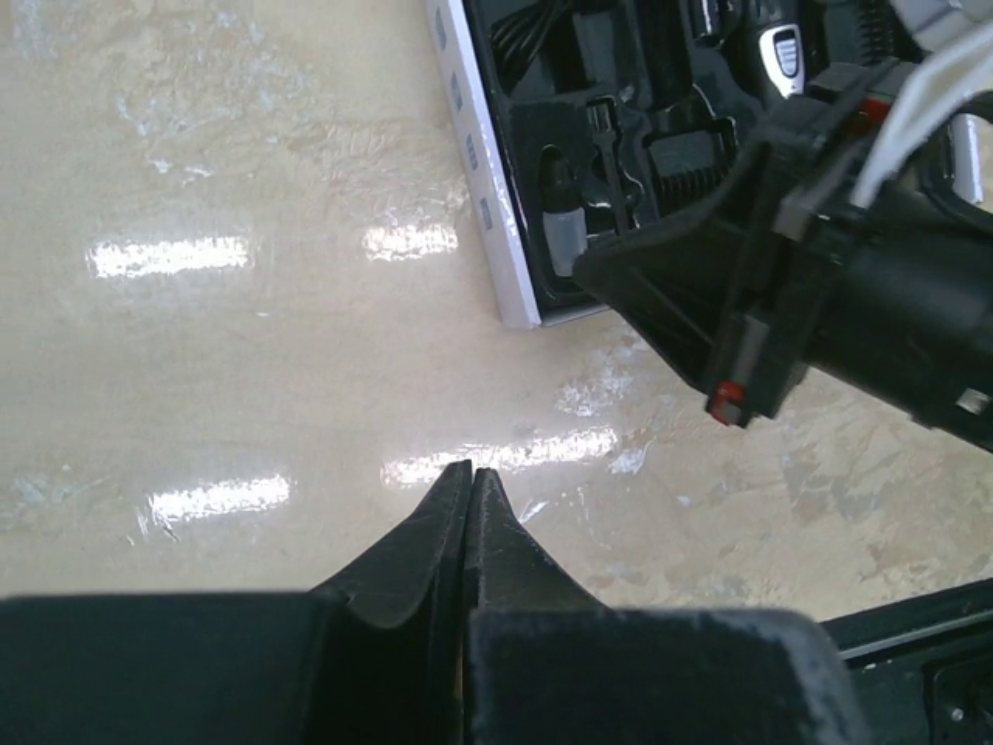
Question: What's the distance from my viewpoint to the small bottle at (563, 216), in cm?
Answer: 28.3 centimeters

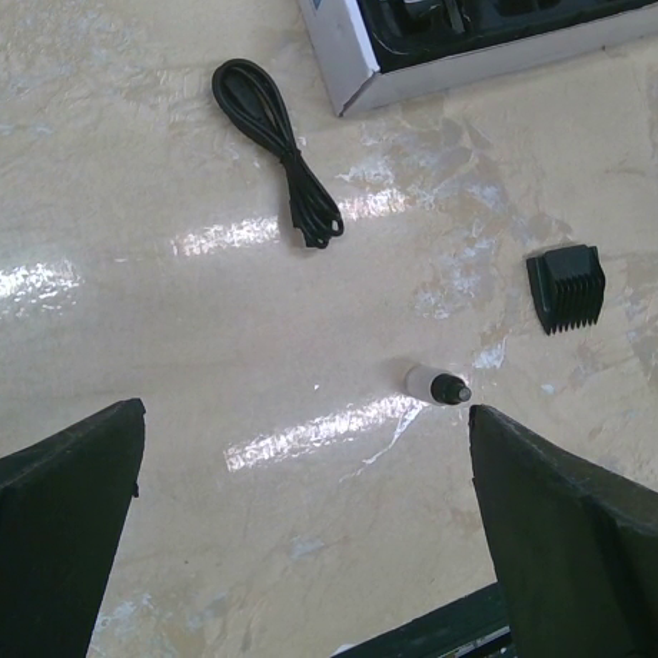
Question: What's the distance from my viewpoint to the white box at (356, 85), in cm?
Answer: 28.2 centimeters

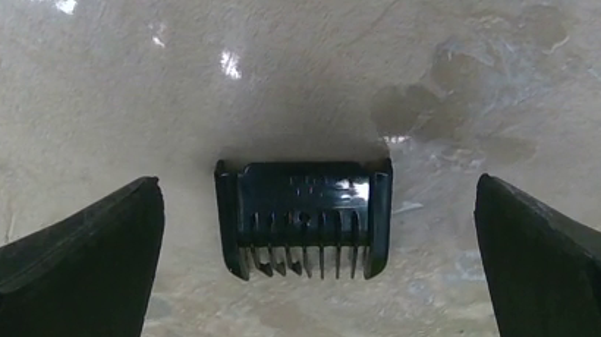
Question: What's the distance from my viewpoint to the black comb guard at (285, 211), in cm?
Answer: 16.1 centimeters

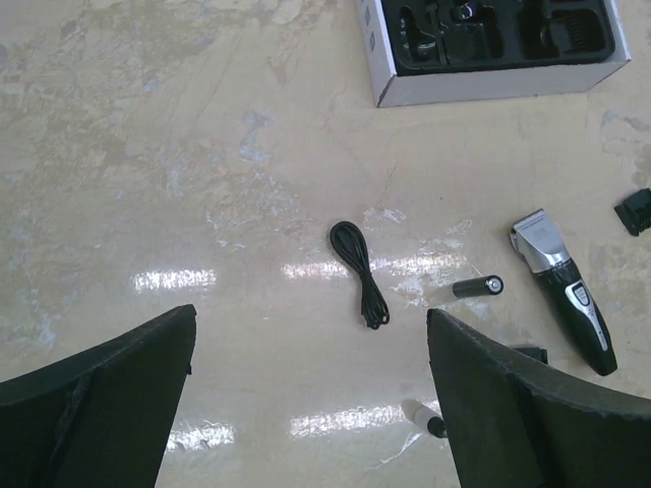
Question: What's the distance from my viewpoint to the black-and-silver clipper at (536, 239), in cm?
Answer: 40.3 centimeters

